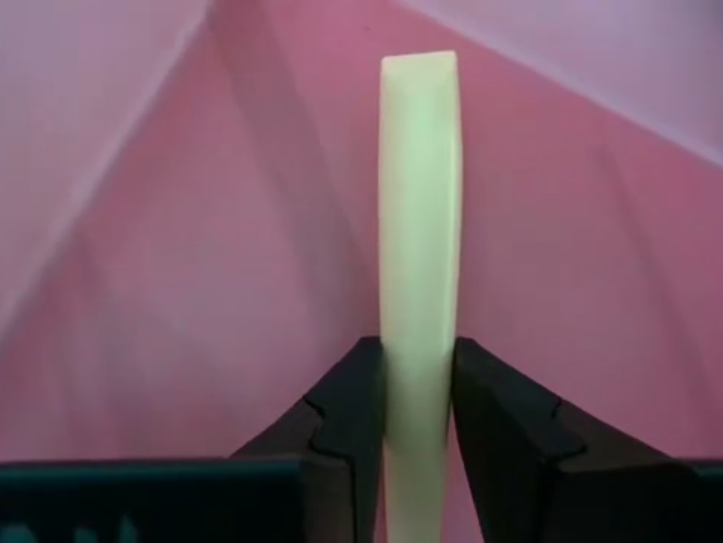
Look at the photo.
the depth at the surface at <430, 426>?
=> 9.6 cm
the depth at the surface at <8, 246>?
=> 11.2 cm
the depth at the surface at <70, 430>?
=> 10.6 cm
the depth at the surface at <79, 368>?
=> 10.8 cm
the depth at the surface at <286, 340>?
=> 11.1 cm
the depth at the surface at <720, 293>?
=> 11.8 cm
